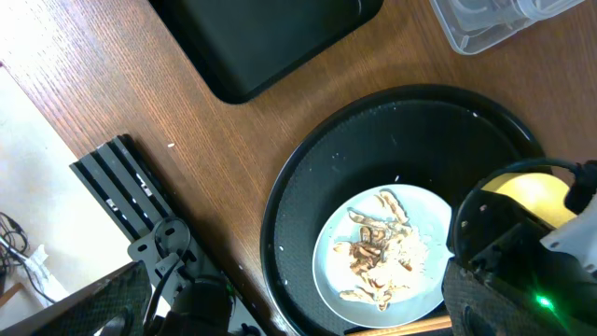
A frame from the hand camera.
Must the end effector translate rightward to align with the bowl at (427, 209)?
yes
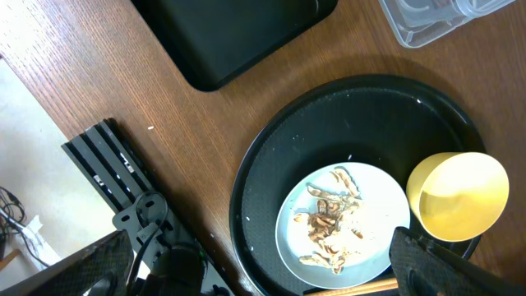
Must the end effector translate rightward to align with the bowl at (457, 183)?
yes
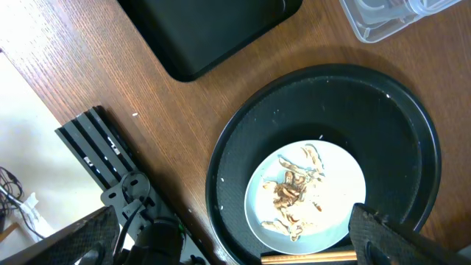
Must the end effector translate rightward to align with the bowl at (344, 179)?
yes
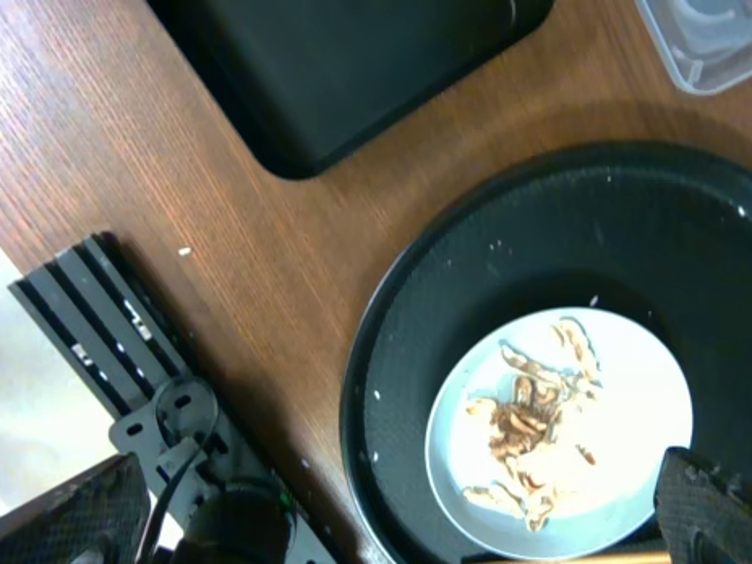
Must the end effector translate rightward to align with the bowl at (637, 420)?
yes
